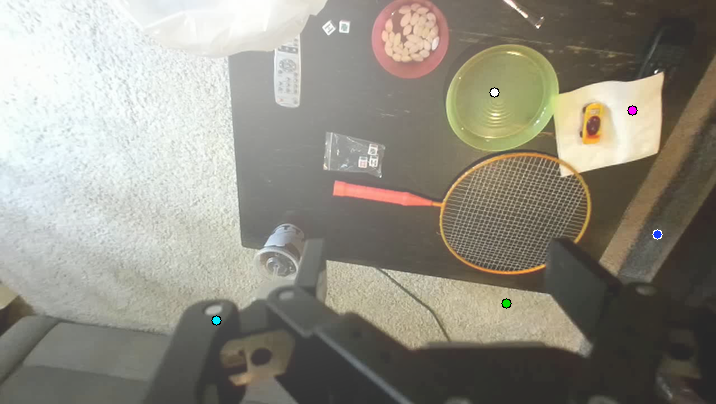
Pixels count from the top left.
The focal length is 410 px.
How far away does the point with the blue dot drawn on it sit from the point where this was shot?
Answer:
119.6 centimetres
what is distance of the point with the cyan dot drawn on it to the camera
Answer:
10.2 centimetres
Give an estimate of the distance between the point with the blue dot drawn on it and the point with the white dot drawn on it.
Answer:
83.5 centimetres
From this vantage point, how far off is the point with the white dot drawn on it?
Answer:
72.6 centimetres
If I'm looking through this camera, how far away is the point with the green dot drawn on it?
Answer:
153.3 centimetres
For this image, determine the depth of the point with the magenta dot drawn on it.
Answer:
71.5 centimetres
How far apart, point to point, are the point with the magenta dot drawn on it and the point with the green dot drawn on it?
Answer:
97.9 centimetres
